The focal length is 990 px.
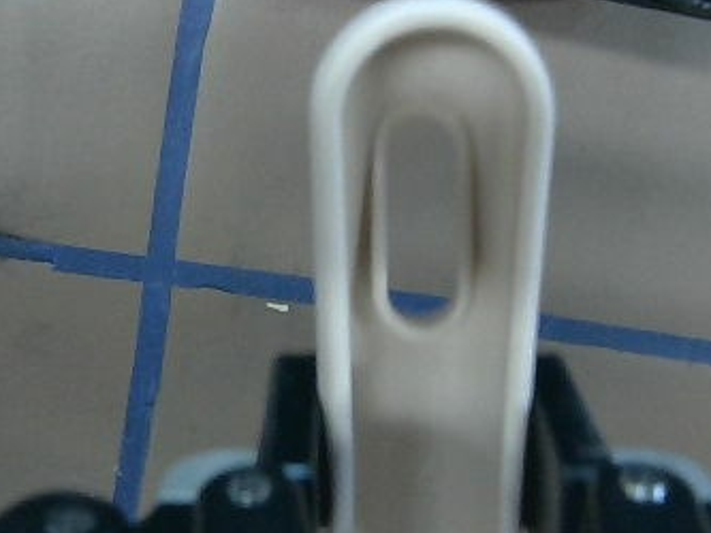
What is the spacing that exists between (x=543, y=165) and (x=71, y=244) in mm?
236

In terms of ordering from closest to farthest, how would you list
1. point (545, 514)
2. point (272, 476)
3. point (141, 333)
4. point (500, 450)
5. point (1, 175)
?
point (272, 476)
point (545, 514)
point (500, 450)
point (1, 175)
point (141, 333)

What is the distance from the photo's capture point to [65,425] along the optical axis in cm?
36.1

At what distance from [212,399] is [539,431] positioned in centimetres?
24.0

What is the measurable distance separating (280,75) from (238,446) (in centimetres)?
13.7

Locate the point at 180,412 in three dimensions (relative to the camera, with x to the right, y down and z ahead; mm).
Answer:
(-64, 53, 365)

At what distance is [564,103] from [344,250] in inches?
9.03

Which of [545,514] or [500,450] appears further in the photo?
[500,450]

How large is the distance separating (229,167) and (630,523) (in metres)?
0.257

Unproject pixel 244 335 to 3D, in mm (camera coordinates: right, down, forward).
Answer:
(-40, 25, 362)

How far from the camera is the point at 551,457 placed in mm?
132

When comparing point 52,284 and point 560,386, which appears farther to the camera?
point 52,284

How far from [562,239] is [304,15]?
0.125 meters

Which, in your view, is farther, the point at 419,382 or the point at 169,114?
the point at 169,114

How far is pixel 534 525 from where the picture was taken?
0.144 meters

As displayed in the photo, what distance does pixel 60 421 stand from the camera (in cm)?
36.1

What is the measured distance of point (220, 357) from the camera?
0.363 m

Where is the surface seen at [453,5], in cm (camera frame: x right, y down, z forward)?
(1.4, -3.7, 13.6)

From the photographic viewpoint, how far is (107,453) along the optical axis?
0.366m

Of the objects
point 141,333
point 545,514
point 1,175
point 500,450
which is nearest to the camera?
point 545,514

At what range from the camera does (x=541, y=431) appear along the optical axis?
13.9 centimetres

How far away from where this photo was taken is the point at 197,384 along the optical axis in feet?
1.194

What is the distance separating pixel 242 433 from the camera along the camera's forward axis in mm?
370
